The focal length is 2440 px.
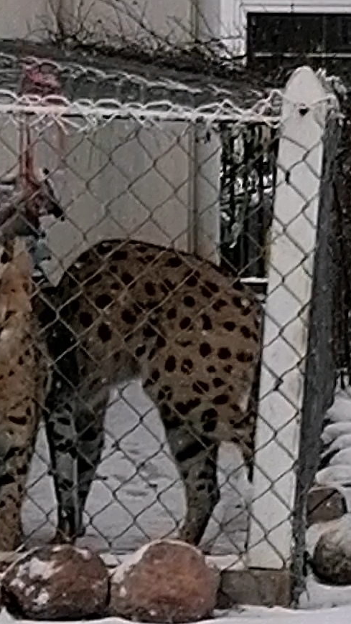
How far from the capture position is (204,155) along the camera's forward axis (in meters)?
12.6

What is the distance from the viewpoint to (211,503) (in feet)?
21.7

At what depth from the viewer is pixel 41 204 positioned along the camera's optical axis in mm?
7342

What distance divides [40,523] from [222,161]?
4.22 m

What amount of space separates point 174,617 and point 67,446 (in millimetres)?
947

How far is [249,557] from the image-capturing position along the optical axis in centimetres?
590

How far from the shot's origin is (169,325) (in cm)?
649

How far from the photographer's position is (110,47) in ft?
28.0

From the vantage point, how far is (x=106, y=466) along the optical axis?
25.6ft

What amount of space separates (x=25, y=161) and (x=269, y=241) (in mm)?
1380

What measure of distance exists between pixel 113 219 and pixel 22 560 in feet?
17.8

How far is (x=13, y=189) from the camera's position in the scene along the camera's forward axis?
728 centimetres

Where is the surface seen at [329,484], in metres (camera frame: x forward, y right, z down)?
(7.64, 0.48, 0.54)

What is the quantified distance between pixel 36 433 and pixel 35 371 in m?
0.16

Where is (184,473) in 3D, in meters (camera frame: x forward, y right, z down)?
(6.59, 0.03, 0.44)

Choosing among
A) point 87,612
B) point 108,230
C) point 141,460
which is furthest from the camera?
point 108,230

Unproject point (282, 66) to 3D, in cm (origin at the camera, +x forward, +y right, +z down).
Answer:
(896, 39, -89)

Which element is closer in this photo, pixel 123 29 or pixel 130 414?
pixel 130 414

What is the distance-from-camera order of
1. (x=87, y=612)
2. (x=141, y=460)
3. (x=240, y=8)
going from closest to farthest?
1. (x=87, y=612)
2. (x=141, y=460)
3. (x=240, y=8)

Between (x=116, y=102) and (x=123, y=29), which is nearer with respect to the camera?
(x=116, y=102)

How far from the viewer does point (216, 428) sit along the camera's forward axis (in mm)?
6439

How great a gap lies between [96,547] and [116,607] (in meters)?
0.82
